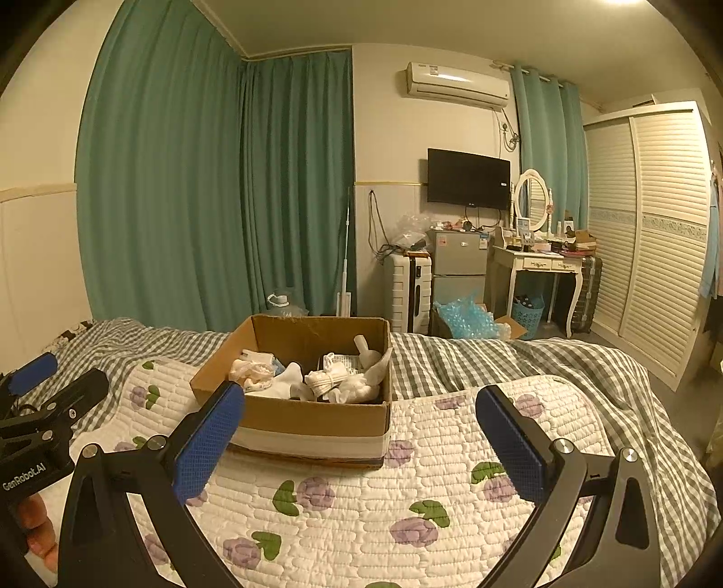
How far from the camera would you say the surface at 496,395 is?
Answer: Roughly 0.09 m from the viewpoint.
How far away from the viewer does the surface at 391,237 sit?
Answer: Depth: 2.06 m.
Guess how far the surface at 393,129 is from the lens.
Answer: Roughly 1.85 m from the viewpoint.
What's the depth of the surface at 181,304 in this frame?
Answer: 1.27 m or so.
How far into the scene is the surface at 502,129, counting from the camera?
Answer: About 1.80 m from the camera.
